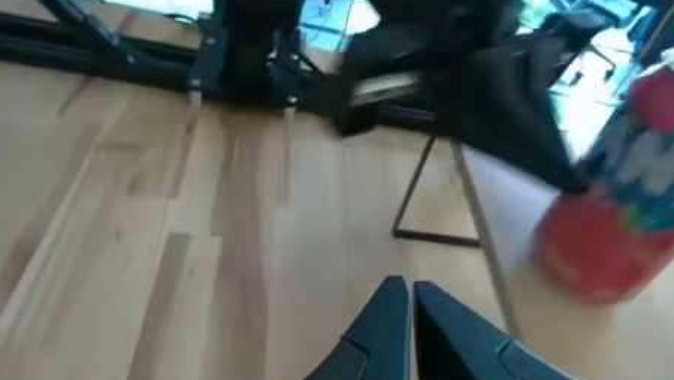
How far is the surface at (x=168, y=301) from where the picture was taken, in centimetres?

37.0 centimetres.

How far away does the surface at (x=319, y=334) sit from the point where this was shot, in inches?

14.7 inches.

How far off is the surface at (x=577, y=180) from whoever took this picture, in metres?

0.229 metres.

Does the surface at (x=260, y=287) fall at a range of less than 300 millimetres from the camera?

No.

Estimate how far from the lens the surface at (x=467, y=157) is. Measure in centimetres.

33.7 centimetres.

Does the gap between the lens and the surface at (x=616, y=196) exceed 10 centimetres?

Yes.

